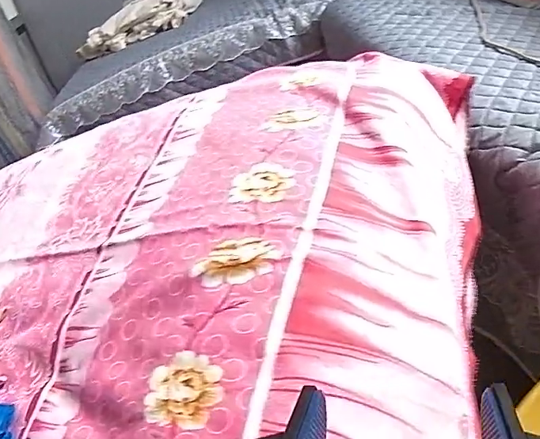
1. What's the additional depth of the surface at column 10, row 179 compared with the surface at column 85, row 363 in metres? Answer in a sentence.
The offset in depth of the surface at column 10, row 179 relative to the surface at column 85, row 363 is 0.348 m.
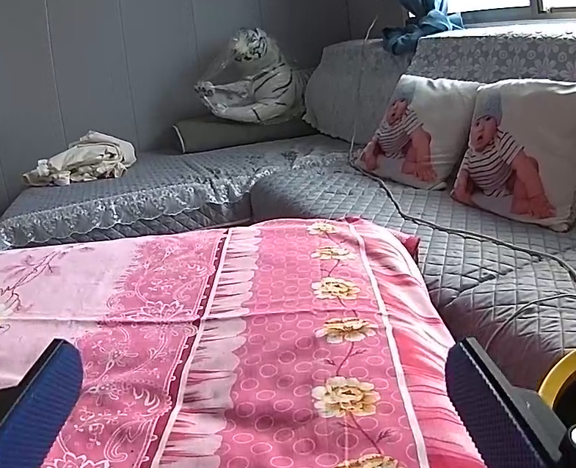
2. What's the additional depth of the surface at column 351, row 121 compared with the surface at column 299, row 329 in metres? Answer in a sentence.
The offset in depth of the surface at column 351, row 121 relative to the surface at column 299, row 329 is 1.591 m.
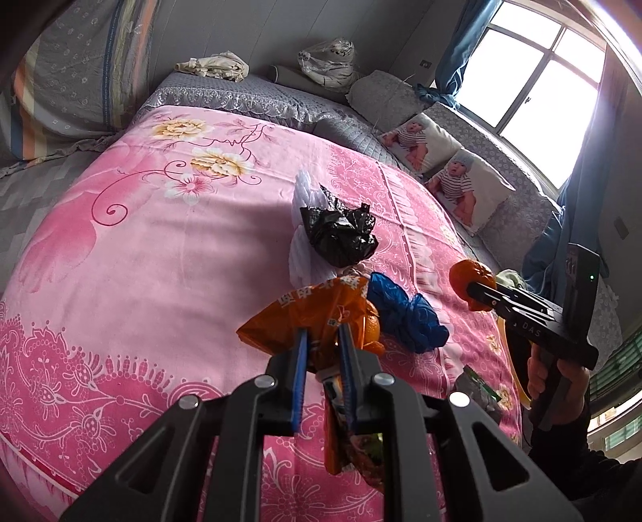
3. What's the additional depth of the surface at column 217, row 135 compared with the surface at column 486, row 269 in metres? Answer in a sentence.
The offset in depth of the surface at column 217, row 135 relative to the surface at column 486, row 269 is 0.115 m.
